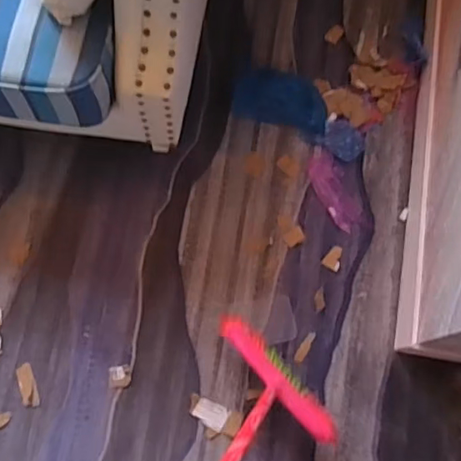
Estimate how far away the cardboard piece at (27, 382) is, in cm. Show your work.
Edges: (22, 363), (32, 407)
Physical size: about 10.2 cm
Size in pixels = sqrt((32 - 22)^2 + (407 - 363)^2) = 45 px
Focal length: about 540 px
Depth = focal length * physical size / size in pixels = 540 * 10.2 / 45 = 122.4 cm
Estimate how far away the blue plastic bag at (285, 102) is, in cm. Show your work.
Edges: (233, 87), (327, 113)
Physical size: about 25.6 cm
Size in pixels = sqrt((327 - 233)^2 + (113 - 87)^2) = 98 px
Depth = focal length * physical size / size in pixels = 540 * 25.6 / 98 = 141.1 cm
